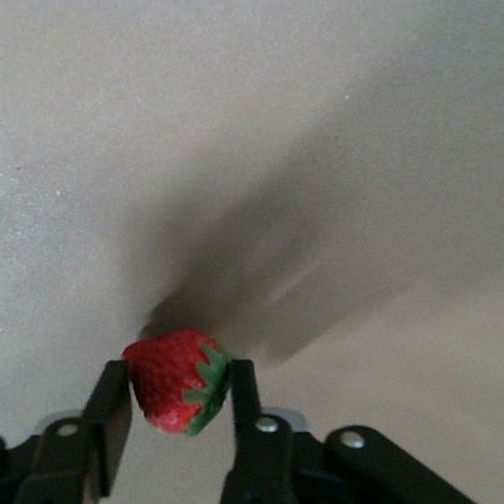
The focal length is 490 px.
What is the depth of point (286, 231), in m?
0.16
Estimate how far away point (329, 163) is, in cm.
15.1
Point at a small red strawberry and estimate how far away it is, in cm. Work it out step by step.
Position in the image: (179, 368)
Endpoints: (167, 333), (200, 429)
Size in the image = sqrt((200 - 167)^2 + (429 - 333)^2) = 102 px
True size ≈ 3.0 cm
Distance = focal length * true size / size in the image = 490 * 3.0 / 102 = 14.4 cm
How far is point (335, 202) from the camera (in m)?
0.15
